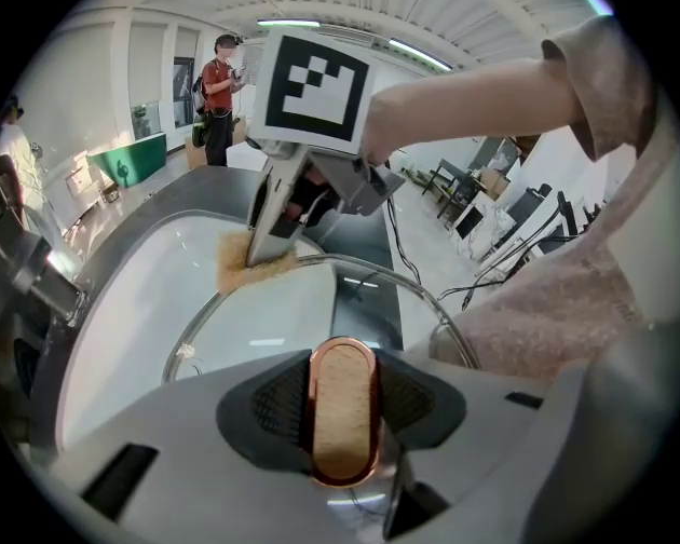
Point [378, 230] has a depth from the camera of 285 mm.
Seen from the camera, of point [488, 235] and point [449, 238] the further one is point [449, 238].
Point [331, 279] is at a depth of 196 mm.
Of the two, point [430, 264] and point [365, 337], the farther is point [430, 264].
